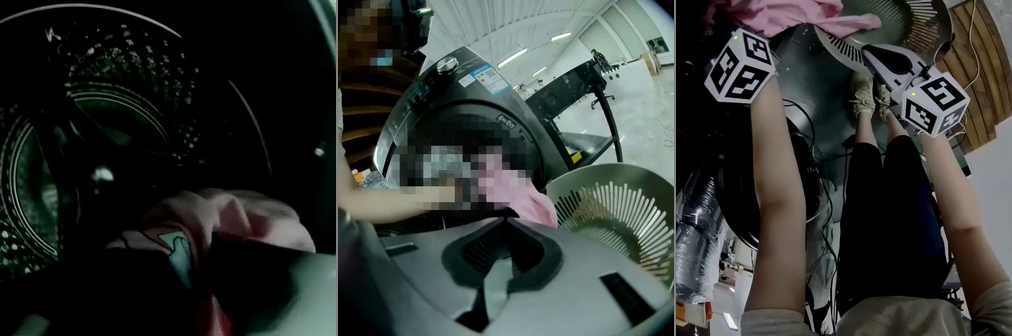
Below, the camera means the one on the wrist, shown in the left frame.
Operator: Which is farther away in this picture, pixel x=159, y=126 or pixel x=79, y=107?
Robot: pixel x=159, y=126
Operator: Would you say pixel x=153, y=109 is behind the perforated drum at x=80, y=106, depth-wise, from the camera's view? Answer yes or no.
Robot: yes
Operator: I wonder if pixel x=138, y=104 is further away from the camera than pixel x=79, y=108. Answer yes or no.
Robot: yes
Operator: Judging from the image, how far is pixel x=79, y=107 from pixel x=153, y=109?
Robot: Just about 20.7 centimetres.
Operator: What's the z-distance of pixel x=96, y=98 from the camera?
Robot: About 38.7 centimetres from the camera.
